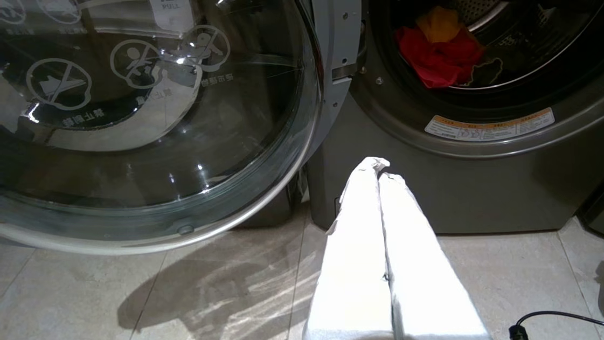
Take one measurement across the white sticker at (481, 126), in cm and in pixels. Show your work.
Actual size ≈ 23.5 cm
Edge pixels: (425, 130), (554, 122)
Apparent size = √((554 − 425)² + (130 − 122)²) = 129 px
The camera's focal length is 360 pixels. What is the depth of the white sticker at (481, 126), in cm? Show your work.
Depth = focal length × actual size ÷ apparent size = 360 × 23.5 ÷ 129 = 65.6 cm
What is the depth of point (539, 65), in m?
0.682
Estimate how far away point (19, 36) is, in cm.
32.1
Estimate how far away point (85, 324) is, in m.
0.753
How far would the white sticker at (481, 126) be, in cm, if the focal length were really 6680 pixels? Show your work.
Depth = focal length × actual size ÷ apparent size = 6680 × 23.5 ÷ 129 = 1216.9 cm
